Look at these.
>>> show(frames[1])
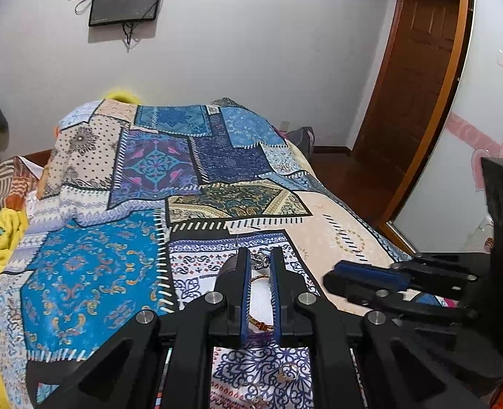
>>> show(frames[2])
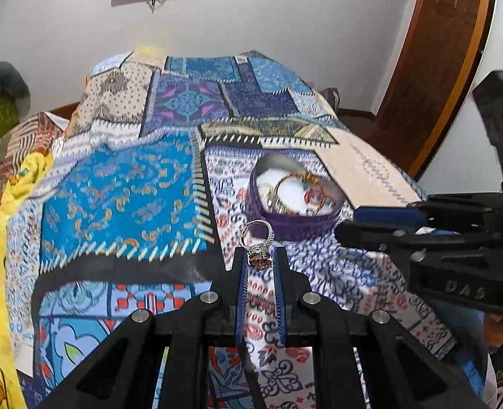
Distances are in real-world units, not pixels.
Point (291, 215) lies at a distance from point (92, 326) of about 182 mm.
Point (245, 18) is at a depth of 1037 mm.
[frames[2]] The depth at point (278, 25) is 1118 mm.
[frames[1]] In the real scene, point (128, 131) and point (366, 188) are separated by 1790 mm, point to point.
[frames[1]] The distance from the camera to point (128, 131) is 513 mm.
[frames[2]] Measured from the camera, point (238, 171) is 265 mm away.
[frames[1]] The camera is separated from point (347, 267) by 149 mm.
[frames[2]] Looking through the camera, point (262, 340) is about 147 mm away.
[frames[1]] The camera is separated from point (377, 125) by 1720 mm.
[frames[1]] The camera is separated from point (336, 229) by 361 mm.
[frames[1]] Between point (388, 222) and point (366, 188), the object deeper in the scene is point (366, 188).
